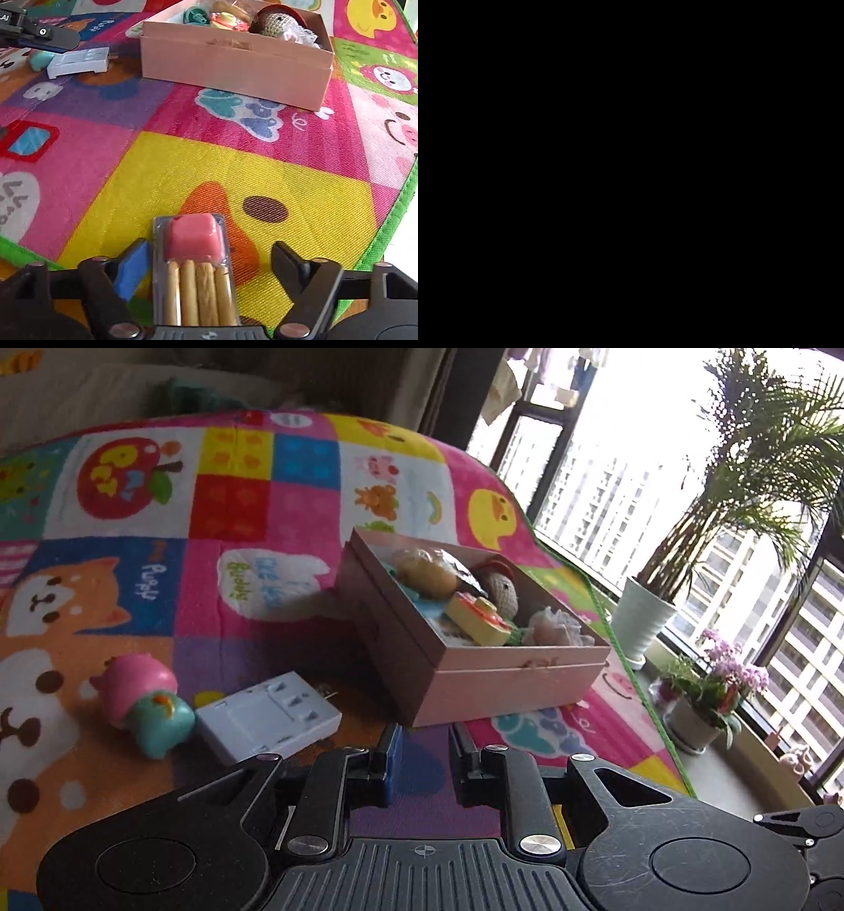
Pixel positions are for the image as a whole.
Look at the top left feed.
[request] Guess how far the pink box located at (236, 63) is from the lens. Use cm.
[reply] About 27.5 centimetres
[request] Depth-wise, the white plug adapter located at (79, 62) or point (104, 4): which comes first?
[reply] The white plug adapter located at (79, 62)
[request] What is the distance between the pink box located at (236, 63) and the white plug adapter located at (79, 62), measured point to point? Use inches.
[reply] About 7.5 inches
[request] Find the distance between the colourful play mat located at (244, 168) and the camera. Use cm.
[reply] About 21.9 centimetres
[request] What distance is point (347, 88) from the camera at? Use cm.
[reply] About 34.0 centimetres
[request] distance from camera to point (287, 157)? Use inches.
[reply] About 9.1 inches
